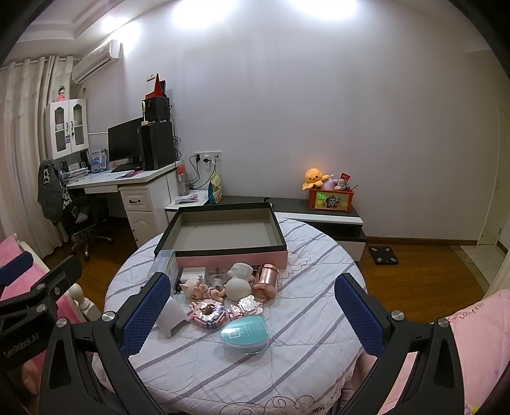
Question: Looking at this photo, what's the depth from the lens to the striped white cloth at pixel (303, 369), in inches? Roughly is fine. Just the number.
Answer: 8

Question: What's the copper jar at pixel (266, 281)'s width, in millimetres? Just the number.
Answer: 44

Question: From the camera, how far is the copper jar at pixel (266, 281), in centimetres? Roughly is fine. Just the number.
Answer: 32

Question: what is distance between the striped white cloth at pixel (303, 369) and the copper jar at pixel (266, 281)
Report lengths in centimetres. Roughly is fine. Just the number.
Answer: 16

